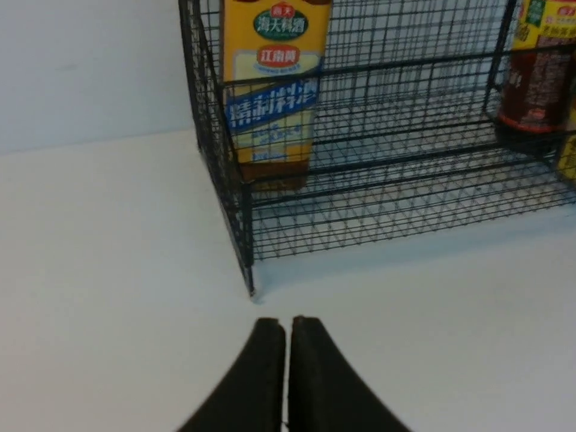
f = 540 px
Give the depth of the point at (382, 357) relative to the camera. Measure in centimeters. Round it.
The depth is 39 centimeters.
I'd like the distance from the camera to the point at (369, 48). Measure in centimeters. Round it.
That's 63 centimeters.
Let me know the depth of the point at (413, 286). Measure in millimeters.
It's 444 millimeters away.
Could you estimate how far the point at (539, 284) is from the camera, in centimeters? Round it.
I'd say 45 centimeters.
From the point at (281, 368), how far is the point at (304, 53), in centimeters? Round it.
The distance is about 33 centimeters.
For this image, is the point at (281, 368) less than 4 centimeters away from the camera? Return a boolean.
False
